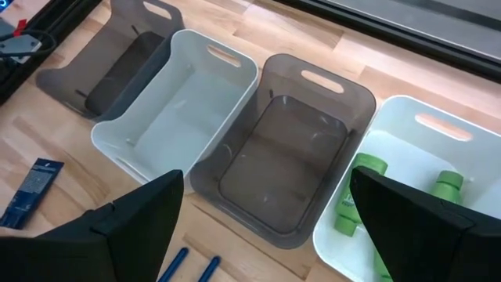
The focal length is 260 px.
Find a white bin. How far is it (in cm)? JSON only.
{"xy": [174, 122], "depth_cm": 38.7}
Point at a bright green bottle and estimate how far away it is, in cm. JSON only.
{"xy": [348, 219], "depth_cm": 29.0}
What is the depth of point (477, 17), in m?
0.381
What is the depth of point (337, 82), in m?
0.301
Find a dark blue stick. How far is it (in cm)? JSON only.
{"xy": [182, 254], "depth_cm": 31.8}
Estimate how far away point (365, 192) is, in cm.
9.6
